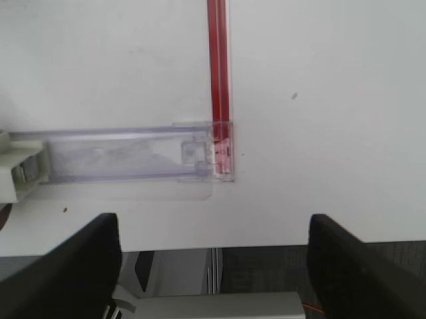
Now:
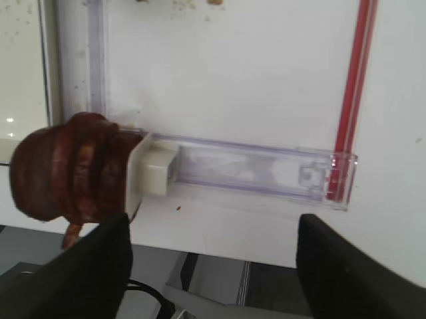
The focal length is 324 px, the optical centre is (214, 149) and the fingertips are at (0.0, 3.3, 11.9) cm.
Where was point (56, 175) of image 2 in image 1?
out of view
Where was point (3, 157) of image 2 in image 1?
out of view
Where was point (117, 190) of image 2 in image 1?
out of view
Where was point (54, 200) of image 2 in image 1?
out of view
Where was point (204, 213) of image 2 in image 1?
[94, 210]
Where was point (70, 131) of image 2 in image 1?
out of view
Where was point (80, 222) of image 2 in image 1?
out of view
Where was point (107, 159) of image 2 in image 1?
out of view
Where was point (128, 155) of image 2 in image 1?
out of view
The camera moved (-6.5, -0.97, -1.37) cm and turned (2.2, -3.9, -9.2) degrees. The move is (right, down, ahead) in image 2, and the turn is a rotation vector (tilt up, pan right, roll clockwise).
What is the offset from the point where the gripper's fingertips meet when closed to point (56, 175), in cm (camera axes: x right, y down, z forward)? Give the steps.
In image 1: out of view, so can't triangulate
Depth ≈ 16.2 cm
Right of the camera = (x - centre x) · depth / focal length = (56 - 214) · 16.2 / 324 = -7.9 cm
Down from the camera = (y - centre y) · depth / focal length = (175 - 149) · 16.2 / 324 = 1.3 cm
Offset = (right, down, depth) - fingertips = (-7.9, 1.3, 16.2) - (0.0, 3.3, 11.9) = (-7.9, -2.0, 4.3) cm
Between the fingers? no
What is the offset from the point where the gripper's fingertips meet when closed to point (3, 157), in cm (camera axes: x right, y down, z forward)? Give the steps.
In image 1: out of view, so can't triangulate
Depth ≈ 21.6 cm
Right of the camera ≈ -13.9 cm
Down from the camera ≈ 0.5 cm
Offset = (right, down, depth) - fingertips = (-13.9, 0.5, 21.6) - (0.0, 3.3, 11.9) = (-13.9, -2.8, 9.7) cm
Between the fingers? no
